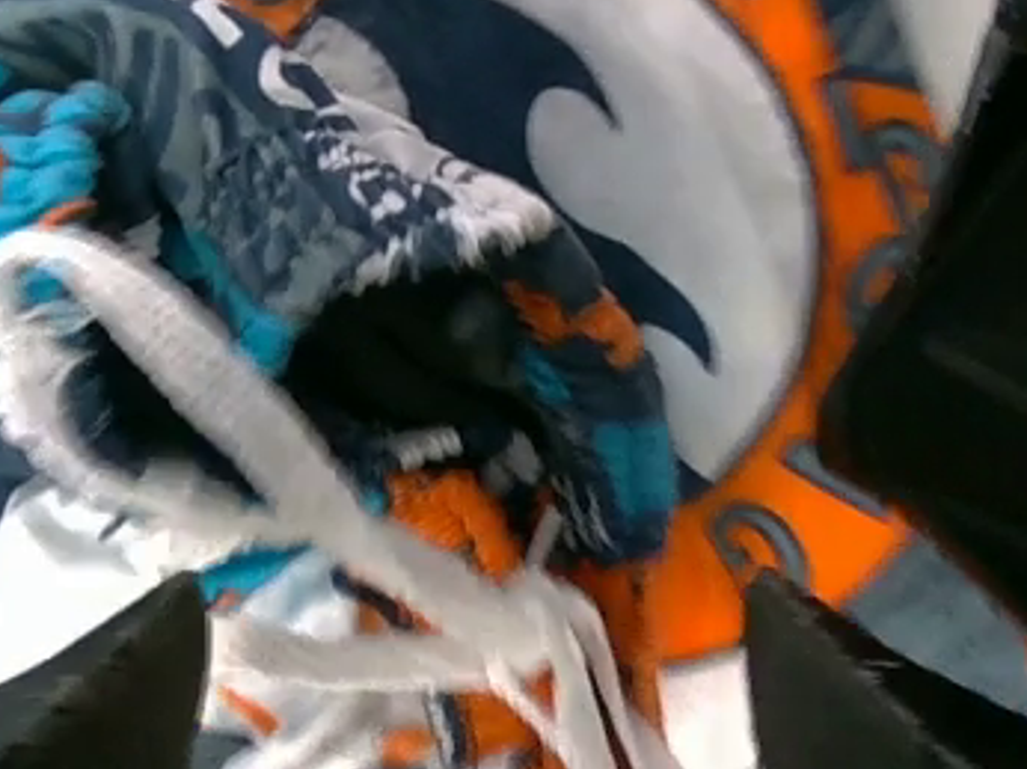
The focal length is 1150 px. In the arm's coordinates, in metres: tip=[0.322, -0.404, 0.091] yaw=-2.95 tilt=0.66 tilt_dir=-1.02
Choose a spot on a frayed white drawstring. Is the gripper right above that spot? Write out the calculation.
Frayed white drawstring: pixel (301, 506)
Going straight down, the gripper lands at: (537, 489)
Offset right in the picture ≈ -0.023 m
Offset up in the picture ≈ 0.009 m
Picture right, in the arm's axes = (cos(yaw), sin(yaw)) = (cos(-2.95), sin(-2.95)) = (-0.982, -0.190)
Picture up, in the arm's axes = (-sin(yaw), cos(yaw)) = (0.190, -0.982)
Move = offset right * picture right + offset up * picture up = -0.023 * (-0.982, -0.190) + 0.009 * (0.190, -0.982) = (0.024, -0.004) m
Goal = tip + move = (0.322, -0.404) + (0.024, -0.004) = (0.346, -0.408) m
Distance to move = sqrt(0.024^2 + (-0.004)^2) = 0.024 m
Lined up (within 0.02 m)? 0.024 >= 0.02, so no
